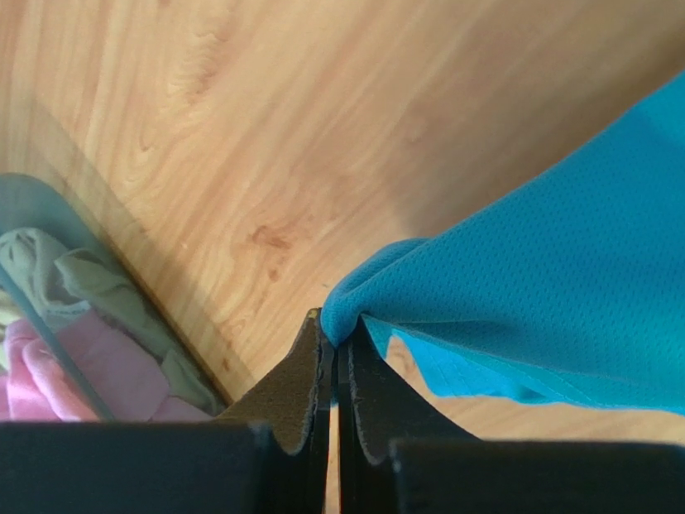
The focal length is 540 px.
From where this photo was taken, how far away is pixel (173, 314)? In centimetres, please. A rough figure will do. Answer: Looks like 36 cm.
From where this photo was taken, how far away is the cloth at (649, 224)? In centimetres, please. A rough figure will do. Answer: Looks like 14 cm.
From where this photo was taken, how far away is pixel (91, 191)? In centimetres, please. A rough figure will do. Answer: Looks like 36 cm.
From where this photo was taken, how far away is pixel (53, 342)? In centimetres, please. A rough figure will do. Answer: Looks like 28 cm.
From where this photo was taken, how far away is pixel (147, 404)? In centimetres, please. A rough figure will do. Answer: Looks like 31 cm.
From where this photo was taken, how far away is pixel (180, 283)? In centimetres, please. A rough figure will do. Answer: Looks like 33 cm.
